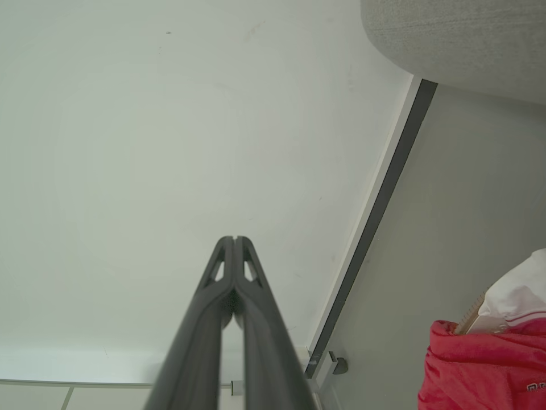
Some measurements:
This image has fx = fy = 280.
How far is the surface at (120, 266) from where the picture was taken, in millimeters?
Estimated at 772 millimeters.
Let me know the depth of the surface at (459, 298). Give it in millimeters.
Depth: 575 millimeters.
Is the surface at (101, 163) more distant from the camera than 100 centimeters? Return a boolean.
False
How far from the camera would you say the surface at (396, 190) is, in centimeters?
Maybe 79.2 centimeters.
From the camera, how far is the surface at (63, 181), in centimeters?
The camera is 63.0 centimeters from the surface at (63, 181).
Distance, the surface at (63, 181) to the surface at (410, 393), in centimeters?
My estimate is 98.5 centimeters.
